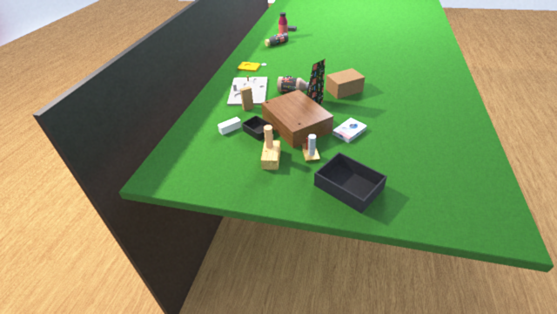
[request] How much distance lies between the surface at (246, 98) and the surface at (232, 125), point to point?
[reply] Around 129 millimeters
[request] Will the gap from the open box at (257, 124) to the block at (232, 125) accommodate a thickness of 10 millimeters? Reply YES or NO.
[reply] YES
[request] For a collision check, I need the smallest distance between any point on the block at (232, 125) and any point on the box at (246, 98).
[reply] Around 78 millimeters
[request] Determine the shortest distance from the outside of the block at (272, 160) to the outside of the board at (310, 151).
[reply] Around 65 millimeters
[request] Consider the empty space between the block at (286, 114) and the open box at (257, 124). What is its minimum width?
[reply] Around 9 millimeters
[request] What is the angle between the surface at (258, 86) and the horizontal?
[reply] Around 1°
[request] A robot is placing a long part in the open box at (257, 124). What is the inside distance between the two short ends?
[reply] Around 81 millimeters
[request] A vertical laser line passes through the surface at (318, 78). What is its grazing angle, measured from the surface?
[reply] Around 0°
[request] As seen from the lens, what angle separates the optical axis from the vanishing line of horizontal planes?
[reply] Around 42°
